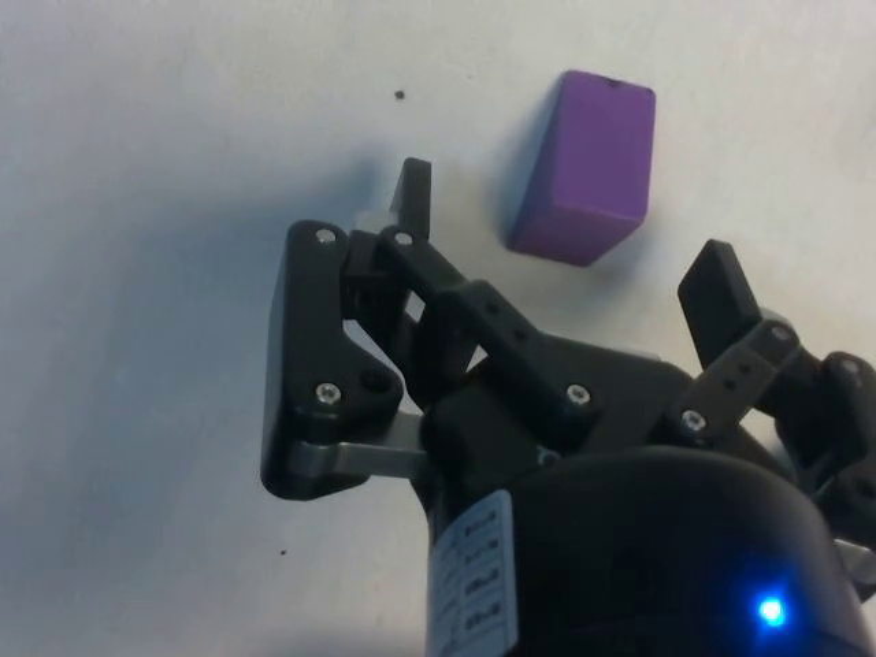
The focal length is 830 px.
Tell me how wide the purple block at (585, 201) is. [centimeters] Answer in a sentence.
The purple block at (585, 201) is approximately 3 centimeters in width.
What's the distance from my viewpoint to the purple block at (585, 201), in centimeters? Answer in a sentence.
Measured from the camera, the purple block at (585, 201) is 23 centimeters away.
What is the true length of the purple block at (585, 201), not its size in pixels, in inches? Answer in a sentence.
The maximum extent of the purple block at (585, 201) is roughly 2 inches.
